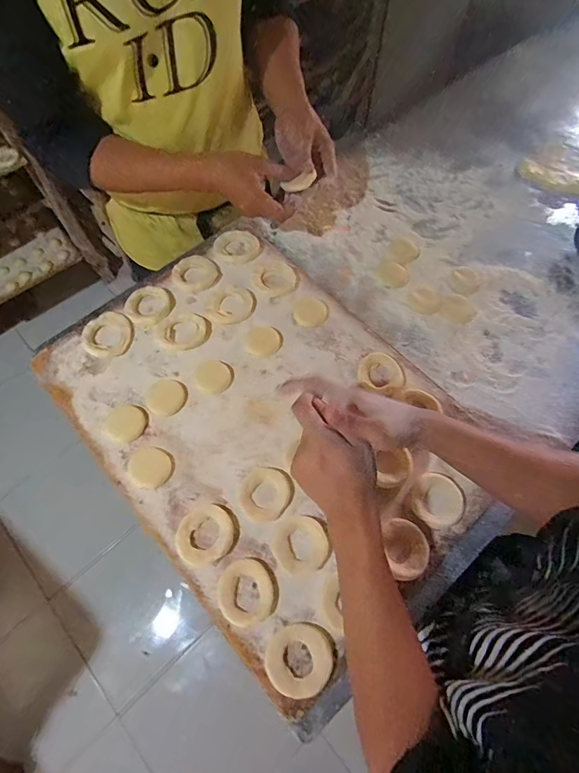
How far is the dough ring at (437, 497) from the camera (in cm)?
51.8
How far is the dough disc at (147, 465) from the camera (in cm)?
53.1
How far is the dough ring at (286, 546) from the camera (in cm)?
49.3
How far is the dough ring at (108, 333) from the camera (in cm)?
60.7
